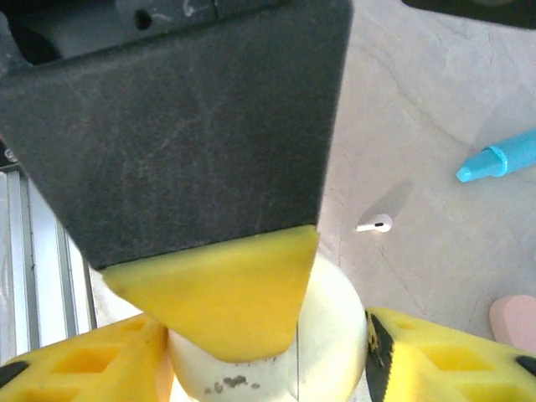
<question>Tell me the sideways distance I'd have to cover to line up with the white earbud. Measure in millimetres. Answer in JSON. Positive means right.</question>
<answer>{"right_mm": 107}</answer>
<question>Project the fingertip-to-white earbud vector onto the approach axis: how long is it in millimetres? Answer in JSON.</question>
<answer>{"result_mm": 197}</answer>
